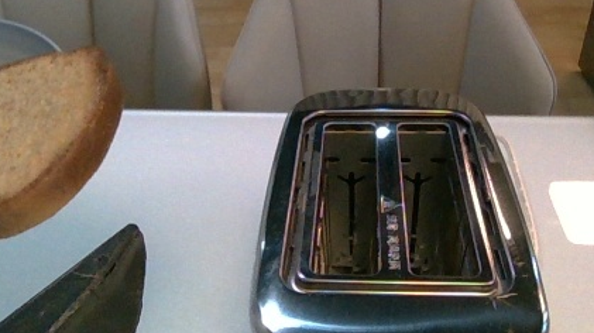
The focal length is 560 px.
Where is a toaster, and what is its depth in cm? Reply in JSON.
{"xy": [399, 312], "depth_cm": 27.5}
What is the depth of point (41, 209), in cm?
20.9
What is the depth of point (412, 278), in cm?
29.4
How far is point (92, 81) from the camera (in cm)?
26.0
